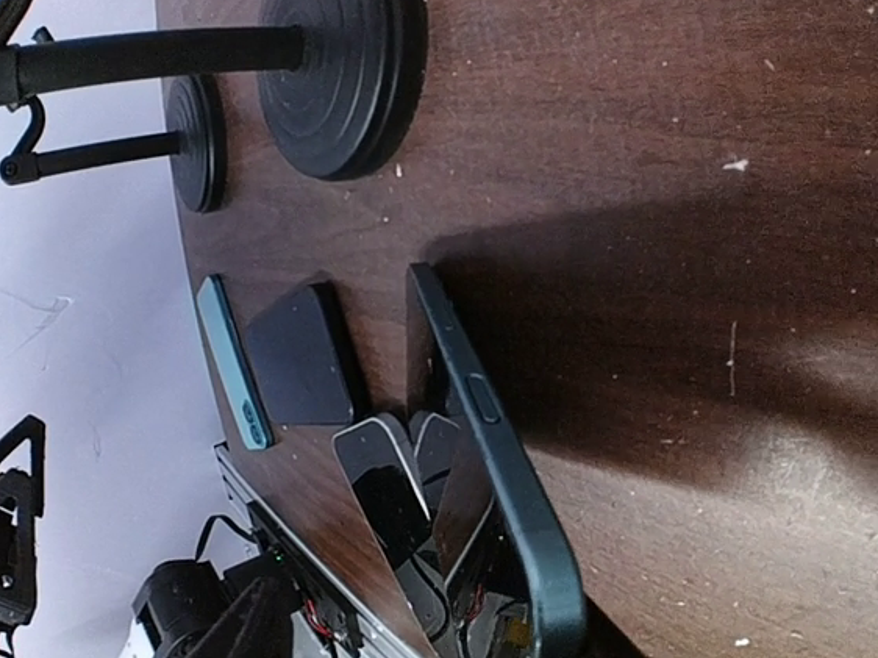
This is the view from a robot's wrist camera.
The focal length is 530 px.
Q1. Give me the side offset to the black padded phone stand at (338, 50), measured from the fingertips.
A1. About 0.025 meters left.

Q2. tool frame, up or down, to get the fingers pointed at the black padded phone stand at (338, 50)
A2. It's up.

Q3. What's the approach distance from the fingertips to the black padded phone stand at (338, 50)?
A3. About 0.130 meters along the axis.

